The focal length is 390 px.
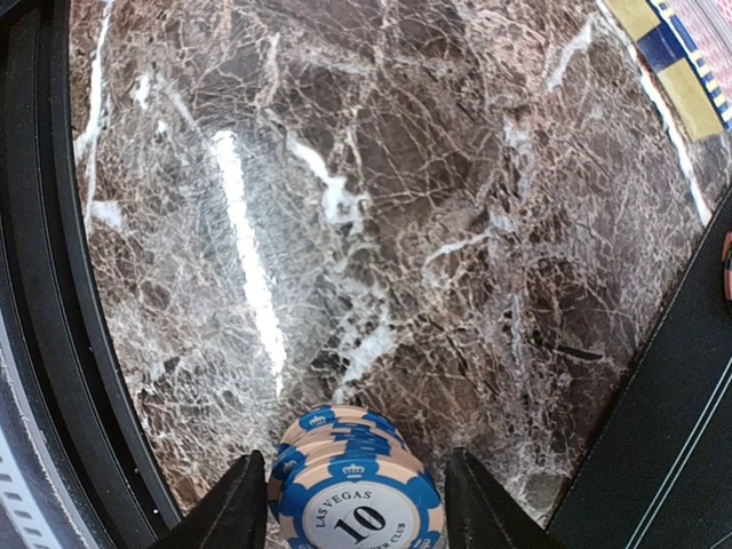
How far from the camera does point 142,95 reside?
0.104 metres

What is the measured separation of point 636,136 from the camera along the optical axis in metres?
0.096

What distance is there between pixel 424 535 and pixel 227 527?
0.046 meters

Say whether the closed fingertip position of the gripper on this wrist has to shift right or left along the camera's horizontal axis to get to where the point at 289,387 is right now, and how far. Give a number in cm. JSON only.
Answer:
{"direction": "left", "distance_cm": 1.9}

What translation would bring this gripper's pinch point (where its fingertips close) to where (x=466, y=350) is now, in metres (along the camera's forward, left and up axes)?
(0.011, -0.030, 0.031)

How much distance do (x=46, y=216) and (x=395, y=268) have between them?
4.83 inches

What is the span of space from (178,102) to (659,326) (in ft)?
0.545

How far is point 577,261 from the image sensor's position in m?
0.101

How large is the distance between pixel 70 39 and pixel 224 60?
7.4 cm

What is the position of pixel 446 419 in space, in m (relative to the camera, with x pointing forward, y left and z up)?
(0.107, -0.027, -0.042)

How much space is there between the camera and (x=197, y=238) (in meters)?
0.107

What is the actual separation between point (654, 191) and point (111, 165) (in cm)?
17.4

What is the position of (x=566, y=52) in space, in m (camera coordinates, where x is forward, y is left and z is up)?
(0.095, -0.065, 0.069)

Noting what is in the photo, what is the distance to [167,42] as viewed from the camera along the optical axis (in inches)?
4.02

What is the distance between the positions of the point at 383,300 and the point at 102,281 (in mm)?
90

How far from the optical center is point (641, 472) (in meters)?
0.103

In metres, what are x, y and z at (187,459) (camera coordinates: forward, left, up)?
(0.113, 0.057, -0.062)

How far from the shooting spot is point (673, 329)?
0.321 feet

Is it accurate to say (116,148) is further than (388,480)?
Yes

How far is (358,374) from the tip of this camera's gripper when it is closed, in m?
0.028

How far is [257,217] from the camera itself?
10.5 cm

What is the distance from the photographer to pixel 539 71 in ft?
0.317

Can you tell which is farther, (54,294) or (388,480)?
(54,294)

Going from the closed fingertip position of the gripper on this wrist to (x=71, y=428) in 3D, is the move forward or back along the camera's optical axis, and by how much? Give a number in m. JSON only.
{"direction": "forward", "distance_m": 0.022}
